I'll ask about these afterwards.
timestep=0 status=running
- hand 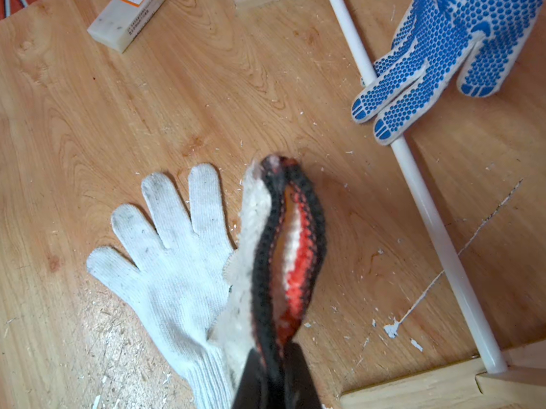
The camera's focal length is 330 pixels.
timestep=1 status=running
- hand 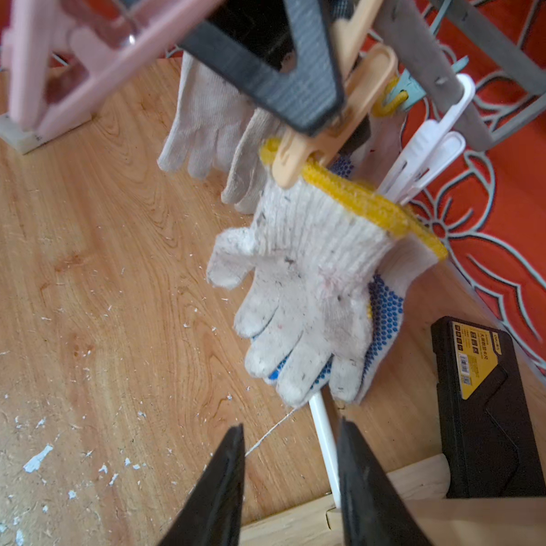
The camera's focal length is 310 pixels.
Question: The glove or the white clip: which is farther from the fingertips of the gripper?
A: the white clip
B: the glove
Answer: A

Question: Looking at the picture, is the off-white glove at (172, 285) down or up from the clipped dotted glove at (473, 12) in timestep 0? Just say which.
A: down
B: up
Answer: A

